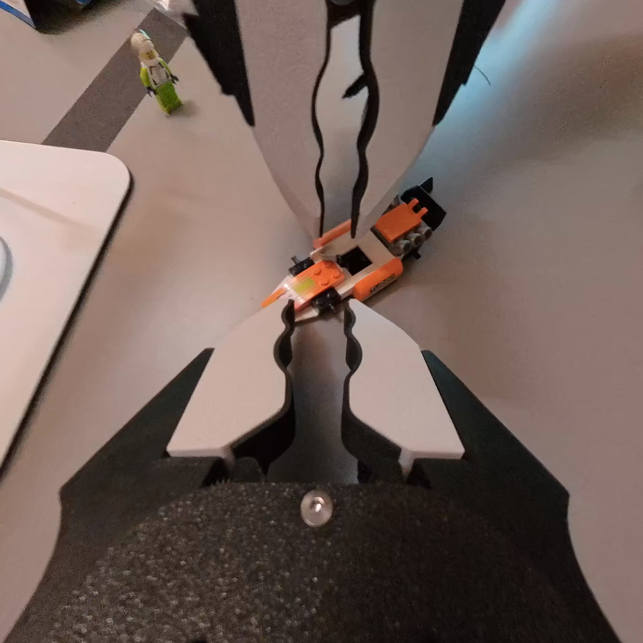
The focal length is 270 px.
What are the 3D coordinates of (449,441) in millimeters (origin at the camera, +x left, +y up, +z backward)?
(-31, -29, -65)

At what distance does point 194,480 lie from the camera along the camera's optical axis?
0.056 meters

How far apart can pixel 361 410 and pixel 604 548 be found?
0.161 m

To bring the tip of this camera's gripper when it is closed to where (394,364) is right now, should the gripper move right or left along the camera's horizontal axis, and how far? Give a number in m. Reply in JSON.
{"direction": "right", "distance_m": 0.025}

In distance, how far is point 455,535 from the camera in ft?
0.151

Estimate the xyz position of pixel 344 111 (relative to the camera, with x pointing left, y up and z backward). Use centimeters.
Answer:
(-1.9, 17.3, -22.2)

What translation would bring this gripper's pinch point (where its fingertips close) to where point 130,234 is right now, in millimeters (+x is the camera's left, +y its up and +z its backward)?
(124, 48, -34)

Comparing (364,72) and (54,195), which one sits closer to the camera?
(364,72)

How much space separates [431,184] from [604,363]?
154 mm

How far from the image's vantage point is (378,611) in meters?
0.038

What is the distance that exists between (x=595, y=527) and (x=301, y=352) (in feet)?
0.554

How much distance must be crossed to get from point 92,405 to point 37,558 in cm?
6.6

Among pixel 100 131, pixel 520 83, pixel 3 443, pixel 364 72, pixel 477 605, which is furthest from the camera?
pixel 520 83

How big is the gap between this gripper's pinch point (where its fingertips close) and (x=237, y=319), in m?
0.053

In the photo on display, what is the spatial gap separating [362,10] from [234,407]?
127 mm

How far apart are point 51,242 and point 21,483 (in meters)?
0.136

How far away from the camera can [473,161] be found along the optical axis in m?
0.209

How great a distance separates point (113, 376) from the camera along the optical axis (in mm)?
148

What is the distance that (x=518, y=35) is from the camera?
264 millimetres

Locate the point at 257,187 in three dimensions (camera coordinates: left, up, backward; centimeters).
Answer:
(4.6, 9.6, -19.4)

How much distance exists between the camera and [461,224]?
0.620 feet

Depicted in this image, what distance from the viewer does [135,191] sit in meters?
0.189

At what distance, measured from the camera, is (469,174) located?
0.204 metres

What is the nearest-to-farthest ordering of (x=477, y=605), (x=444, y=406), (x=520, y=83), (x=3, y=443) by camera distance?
(x=477, y=605)
(x=444, y=406)
(x=3, y=443)
(x=520, y=83)

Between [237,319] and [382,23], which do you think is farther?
[237,319]

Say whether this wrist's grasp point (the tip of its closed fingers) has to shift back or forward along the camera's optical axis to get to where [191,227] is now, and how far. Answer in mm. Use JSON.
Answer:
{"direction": "forward", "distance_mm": 38}

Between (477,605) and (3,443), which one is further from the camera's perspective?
(3,443)
